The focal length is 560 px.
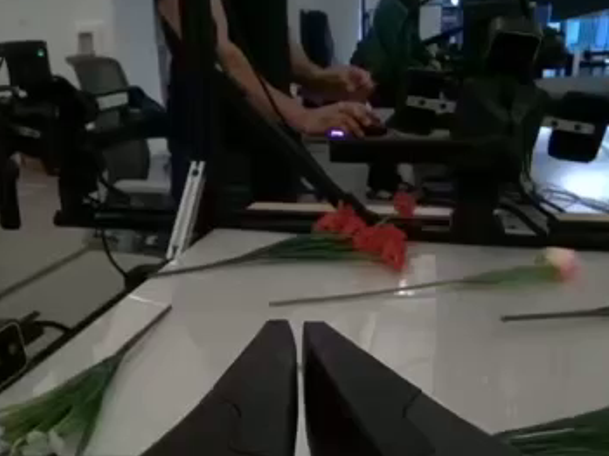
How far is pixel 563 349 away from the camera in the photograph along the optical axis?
47.3 centimetres

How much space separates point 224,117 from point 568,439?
22.98 inches

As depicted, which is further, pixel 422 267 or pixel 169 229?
pixel 169 229

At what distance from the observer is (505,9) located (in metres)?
0.597

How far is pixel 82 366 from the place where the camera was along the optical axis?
0.450 metres

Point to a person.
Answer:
(226, 19)

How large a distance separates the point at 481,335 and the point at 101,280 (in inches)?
100.38

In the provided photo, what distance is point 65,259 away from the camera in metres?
3.033

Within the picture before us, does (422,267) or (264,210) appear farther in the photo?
(264,210)

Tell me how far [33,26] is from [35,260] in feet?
10.082

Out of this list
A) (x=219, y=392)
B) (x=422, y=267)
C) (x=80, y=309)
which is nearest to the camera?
(x=219, y=392)

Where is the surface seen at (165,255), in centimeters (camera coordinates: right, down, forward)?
(-18.0, 3.6, 71.1)

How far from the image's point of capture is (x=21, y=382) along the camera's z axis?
1.402 ft

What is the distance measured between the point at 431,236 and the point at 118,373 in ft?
1.460

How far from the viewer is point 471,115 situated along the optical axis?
22.15 inches

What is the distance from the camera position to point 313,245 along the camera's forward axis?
0.676 metres

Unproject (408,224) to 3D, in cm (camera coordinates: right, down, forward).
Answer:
(13.3, -0.4, 75.8)

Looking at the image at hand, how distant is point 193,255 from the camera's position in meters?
0.702
